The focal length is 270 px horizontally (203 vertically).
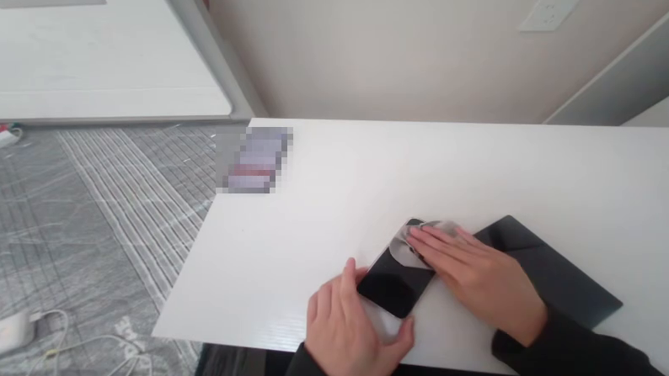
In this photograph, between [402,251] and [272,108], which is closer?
[402,251]

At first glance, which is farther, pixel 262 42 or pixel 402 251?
pixel 262 42

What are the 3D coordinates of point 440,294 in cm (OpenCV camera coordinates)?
(12.5, 16.5, 32.7)

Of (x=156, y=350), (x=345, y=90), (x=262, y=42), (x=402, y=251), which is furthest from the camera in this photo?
(x=345, y=90)

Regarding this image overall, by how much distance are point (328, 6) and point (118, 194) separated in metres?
0.783

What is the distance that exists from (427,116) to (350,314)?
32.64 inches

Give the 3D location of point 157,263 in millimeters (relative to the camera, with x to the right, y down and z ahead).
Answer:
(-357, 199, 570)

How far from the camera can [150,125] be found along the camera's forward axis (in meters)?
0.800

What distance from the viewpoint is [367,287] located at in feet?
2.250

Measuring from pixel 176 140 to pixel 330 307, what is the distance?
71.6 cm

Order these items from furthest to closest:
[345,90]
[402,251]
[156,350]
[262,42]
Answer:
[345,90]
[262,42]
[156,350]
[402,251]

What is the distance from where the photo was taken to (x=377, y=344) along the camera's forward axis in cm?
28.1

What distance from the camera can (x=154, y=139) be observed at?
75.8cm

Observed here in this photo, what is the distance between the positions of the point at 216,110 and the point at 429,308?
771 millimetres

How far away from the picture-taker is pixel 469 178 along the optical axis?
1.371 feet

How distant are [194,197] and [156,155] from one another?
0.750 ft

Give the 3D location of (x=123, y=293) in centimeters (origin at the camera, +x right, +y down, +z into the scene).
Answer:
(-40.0, 26.2, 54.5)

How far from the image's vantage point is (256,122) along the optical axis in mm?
505

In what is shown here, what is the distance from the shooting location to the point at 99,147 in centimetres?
77.3

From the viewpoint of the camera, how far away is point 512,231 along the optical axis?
0.353m

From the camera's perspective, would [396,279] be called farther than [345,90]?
No

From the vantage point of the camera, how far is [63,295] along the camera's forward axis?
0.559m

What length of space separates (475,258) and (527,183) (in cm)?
21.6
